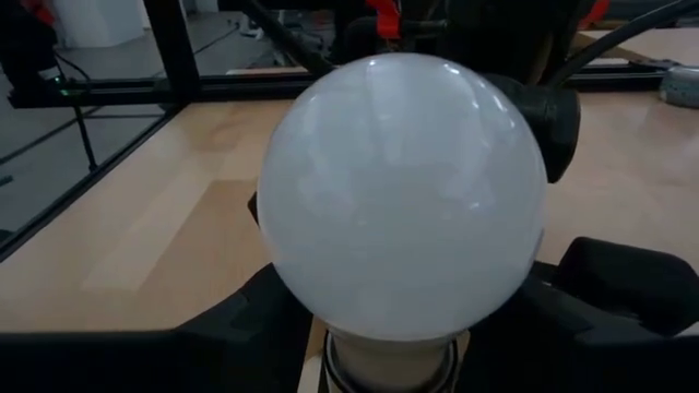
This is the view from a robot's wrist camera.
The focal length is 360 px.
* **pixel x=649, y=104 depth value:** 50.3 centimetres
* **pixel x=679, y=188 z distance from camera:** 32.1 centimetres
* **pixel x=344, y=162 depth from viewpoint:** 6.1 centimetres
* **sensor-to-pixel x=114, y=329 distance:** 22.0 centimetres
